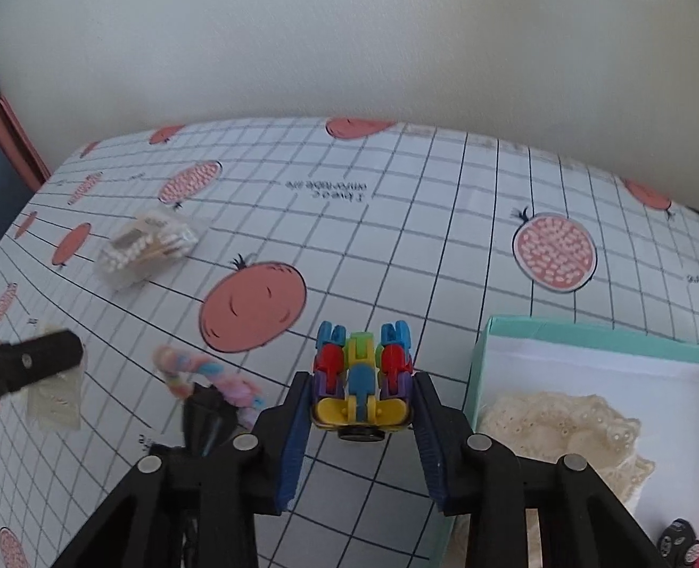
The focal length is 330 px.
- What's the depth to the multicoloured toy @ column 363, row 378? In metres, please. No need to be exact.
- 0.10 m
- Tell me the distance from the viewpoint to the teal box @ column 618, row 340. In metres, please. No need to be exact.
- 0.12 m
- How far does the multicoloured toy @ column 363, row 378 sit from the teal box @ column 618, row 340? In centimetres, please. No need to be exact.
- 13 cm
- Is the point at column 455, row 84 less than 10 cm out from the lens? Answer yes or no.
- no
